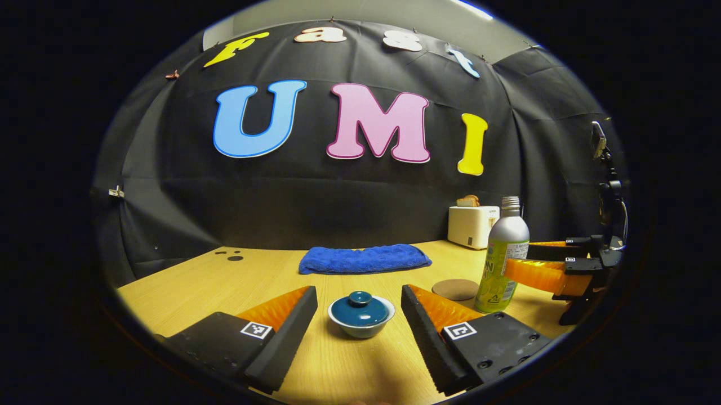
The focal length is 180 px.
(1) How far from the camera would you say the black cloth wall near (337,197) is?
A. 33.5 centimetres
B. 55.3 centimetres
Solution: B. 55.3 centimetres
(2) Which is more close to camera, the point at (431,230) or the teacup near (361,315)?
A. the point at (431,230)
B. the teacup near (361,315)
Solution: B. the teacup near (361,315)
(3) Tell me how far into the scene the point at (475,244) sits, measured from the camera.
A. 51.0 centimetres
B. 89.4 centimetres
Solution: A. 51.0 centimetres
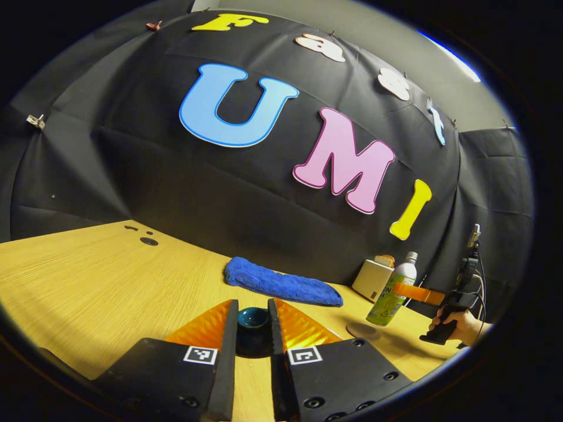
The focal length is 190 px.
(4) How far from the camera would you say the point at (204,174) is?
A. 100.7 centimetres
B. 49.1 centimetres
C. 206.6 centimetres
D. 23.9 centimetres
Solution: B. 49.1 centimetres
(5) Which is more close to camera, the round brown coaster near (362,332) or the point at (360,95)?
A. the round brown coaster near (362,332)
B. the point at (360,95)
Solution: A. the round brown coaster near (362,332)
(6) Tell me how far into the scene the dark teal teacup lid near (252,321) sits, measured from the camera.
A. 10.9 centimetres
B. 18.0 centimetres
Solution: A. 10.9 centimetres
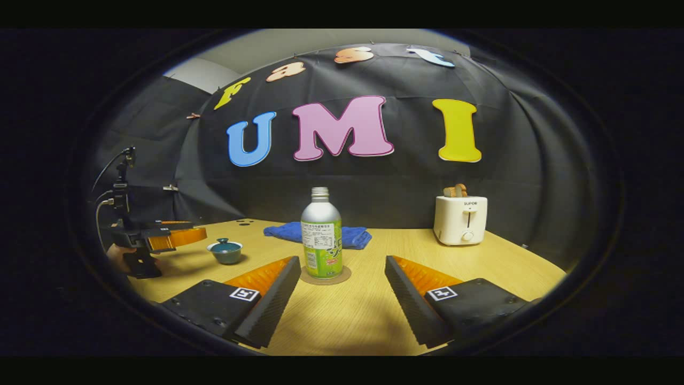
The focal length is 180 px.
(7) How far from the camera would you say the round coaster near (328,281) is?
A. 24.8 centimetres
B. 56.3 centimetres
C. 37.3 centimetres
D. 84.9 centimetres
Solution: A. 24.8 centimetres
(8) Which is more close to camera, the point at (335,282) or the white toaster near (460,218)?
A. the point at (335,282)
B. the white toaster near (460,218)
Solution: A. the point at (335,282)
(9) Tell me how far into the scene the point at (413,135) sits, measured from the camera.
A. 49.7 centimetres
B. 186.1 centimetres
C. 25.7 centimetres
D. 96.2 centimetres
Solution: A. 49.7 centimetres
